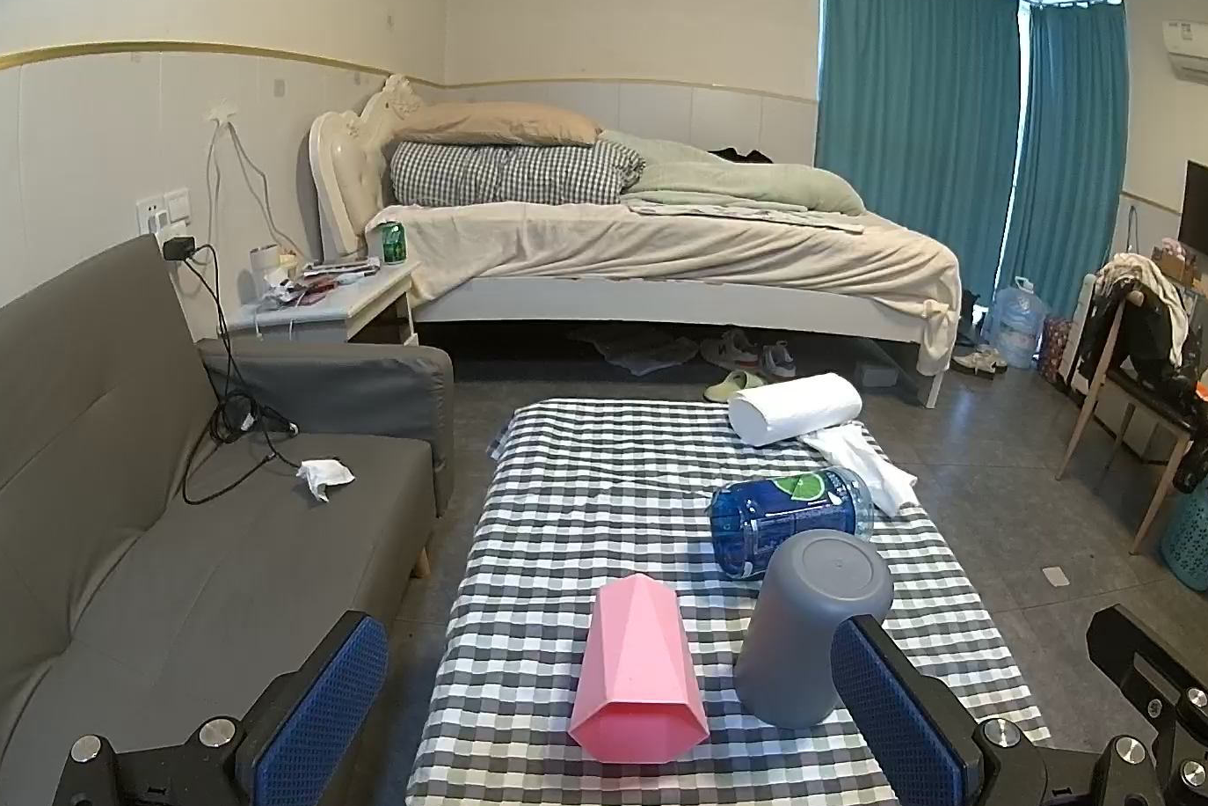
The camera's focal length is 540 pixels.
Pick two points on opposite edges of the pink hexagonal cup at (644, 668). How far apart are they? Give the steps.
Actual size ≈ 5.9 cm
Edges: (577, 685), (691, 658)
Apparent size = √((691 - 577)² + (685 - 658)²) = 117 px
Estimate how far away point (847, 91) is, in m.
2.399
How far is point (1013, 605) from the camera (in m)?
0.954
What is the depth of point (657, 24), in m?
2.256
